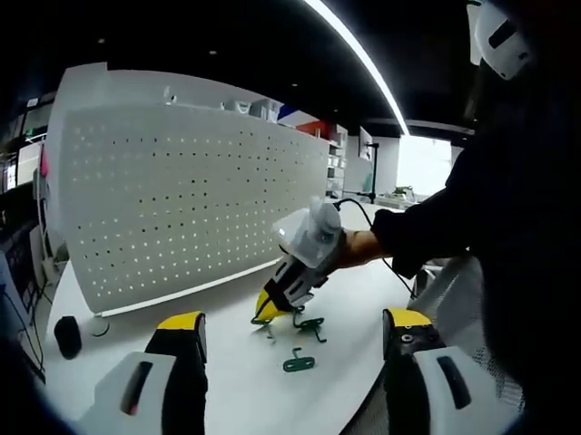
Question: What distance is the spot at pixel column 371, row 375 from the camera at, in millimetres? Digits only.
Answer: 190

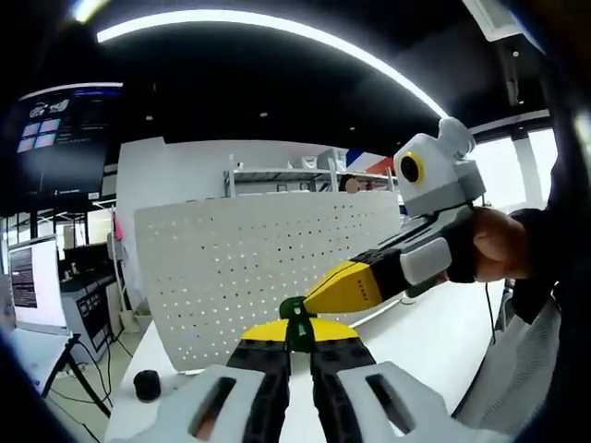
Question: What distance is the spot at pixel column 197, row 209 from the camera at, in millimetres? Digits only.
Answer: 335

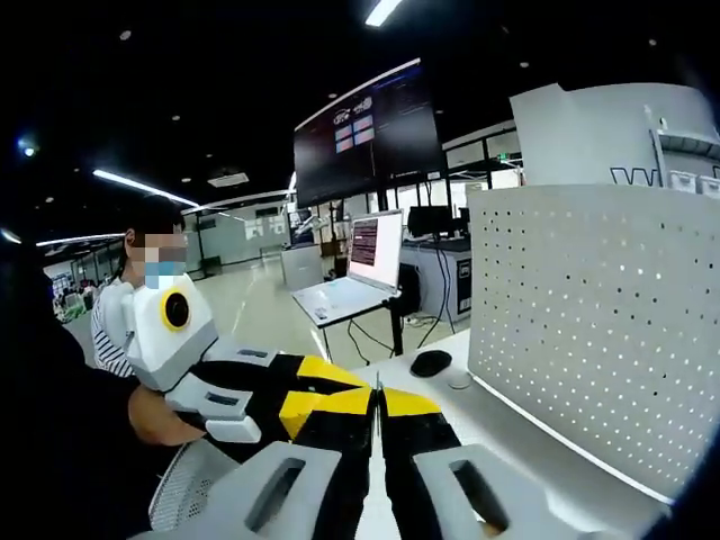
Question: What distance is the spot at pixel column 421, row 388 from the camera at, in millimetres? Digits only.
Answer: 439

